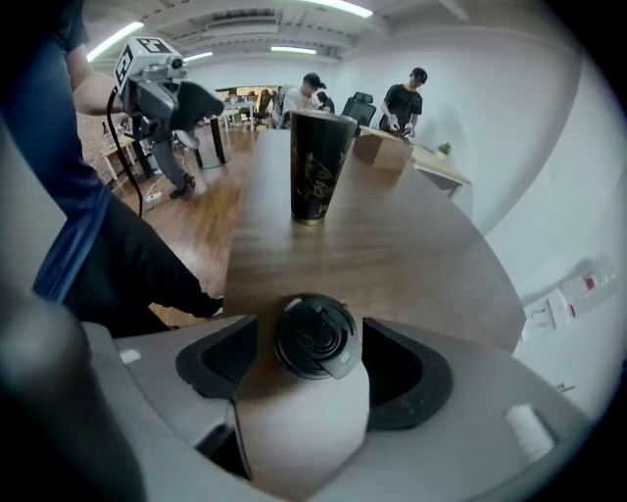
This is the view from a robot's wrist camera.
Q: Say how far pixel x=403, y=283 is from pixel x=428, y=313. Measure in centimeters. Return JSON.
A: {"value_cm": 6.3}
Q: Camera distance of pixel x=403, y=283, in centimeters? Return JSON.
A: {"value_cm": 21.1}
Q: the camera and pixel x=335, y=256 more than 40 centimeters apart? Return JSON.
A: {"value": false}
Q: Range to pixel x=206, y=156, in centimeters? Return JSON.
A: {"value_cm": 203.1}
Q: please estimate depth for pixel x=428, y=313
Measure in centimeters. Return JSON.
A: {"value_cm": 18.3}
